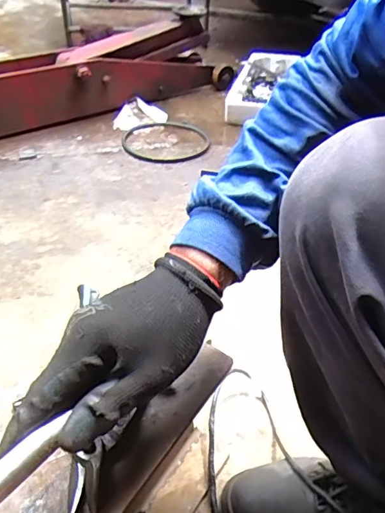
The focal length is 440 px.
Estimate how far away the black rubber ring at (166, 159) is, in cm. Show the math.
Endpoints: (121, 142), (211, 142)
Physical size ≈ 27.9 cm
Size in pixels = 211 - 121 = 90 px
Depth = focal length · physical size / size in pixels = 440 · 27.9 / 90 = 136.4 cm
